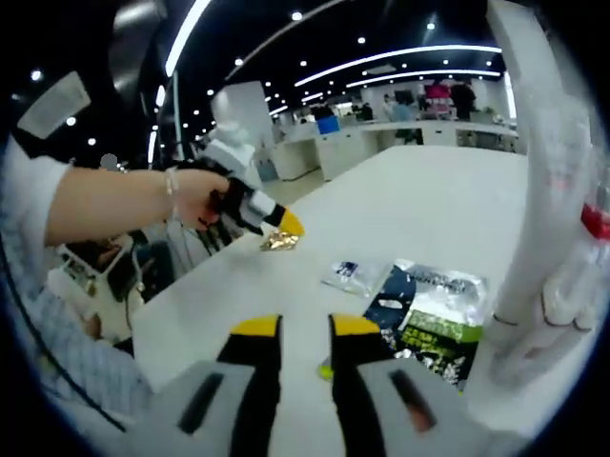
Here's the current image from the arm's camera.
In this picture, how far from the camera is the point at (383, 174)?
Approximately 52.5 cm.
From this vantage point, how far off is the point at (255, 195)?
25.3 cm.
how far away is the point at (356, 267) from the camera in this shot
Looks like 24.4 cm.
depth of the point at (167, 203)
The camera is 20.2 cm from the point at (167, 203).
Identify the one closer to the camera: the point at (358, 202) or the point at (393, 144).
The point at (358, 202) is nearer.
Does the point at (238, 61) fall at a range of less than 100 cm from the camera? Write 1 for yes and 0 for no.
0
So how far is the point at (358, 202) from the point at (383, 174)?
~19.0 cm
